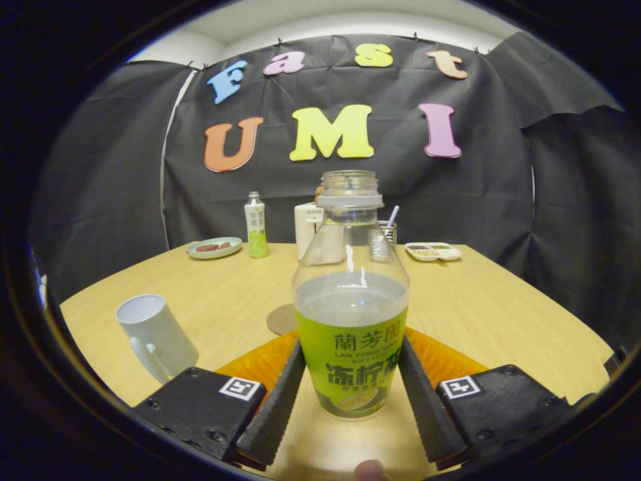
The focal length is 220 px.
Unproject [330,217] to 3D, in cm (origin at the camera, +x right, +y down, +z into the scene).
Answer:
(0.5, -1.3, 10.7)

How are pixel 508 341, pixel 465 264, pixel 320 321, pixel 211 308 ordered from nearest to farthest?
pixel 320 321 → pixel 508 341 → pixel 211 308 → pixel 465 264

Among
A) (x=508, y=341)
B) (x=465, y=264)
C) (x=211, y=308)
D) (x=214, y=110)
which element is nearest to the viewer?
(x=508, y=341)

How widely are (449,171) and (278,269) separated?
0.717m

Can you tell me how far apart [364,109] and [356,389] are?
955 millimetres

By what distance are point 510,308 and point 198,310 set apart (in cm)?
56.4

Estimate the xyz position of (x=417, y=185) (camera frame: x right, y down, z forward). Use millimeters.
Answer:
(355, -240, 720)

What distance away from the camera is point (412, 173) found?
71.0cm

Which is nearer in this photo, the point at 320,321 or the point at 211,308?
the point at 320,321

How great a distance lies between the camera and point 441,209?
28.06 inches

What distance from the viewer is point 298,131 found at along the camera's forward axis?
2.574 ft

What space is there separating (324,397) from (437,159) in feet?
2.823

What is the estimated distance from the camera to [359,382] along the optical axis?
97 millimetres

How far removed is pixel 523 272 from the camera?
588 millimetres

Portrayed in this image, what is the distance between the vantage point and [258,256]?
2.118 feet

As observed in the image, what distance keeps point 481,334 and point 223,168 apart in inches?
42.69

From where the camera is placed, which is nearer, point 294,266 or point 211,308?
point 211,308

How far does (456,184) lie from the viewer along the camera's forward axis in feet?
2.197

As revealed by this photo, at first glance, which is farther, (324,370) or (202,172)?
(202,172)

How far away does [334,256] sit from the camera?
0.332ft

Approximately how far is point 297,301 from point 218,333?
23.6cm

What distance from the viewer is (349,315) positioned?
0.090 metres

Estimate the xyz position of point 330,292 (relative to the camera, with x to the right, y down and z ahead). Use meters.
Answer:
(0.004, 0.027, 0.096)
